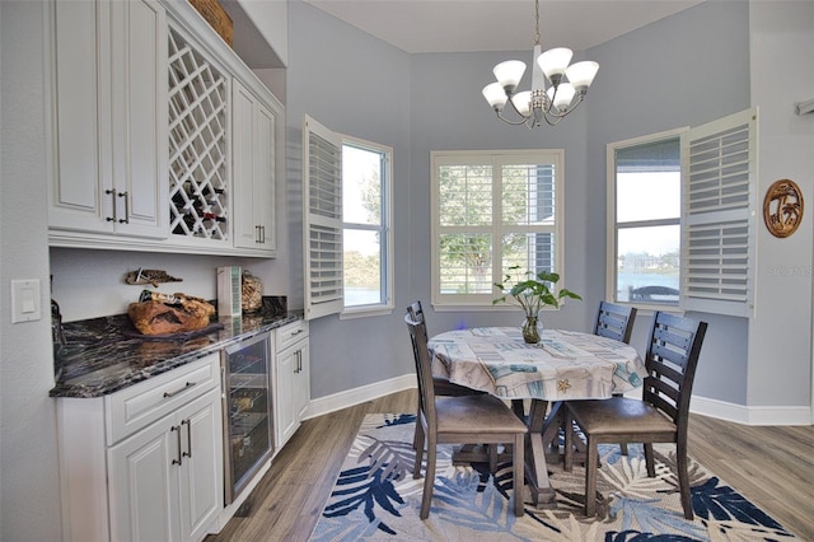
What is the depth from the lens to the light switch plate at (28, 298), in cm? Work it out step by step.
Edges: (26, 279), (26, 322)
Actual size parallel to the image plane ≈ 12.7 cm
Size in pixels = 322 - 279 = 43 px
Focal length ≈ 380 px
Depth = focal length * actual size / size in pixels = 380 * 12.7 / 43 = 112.2 cm
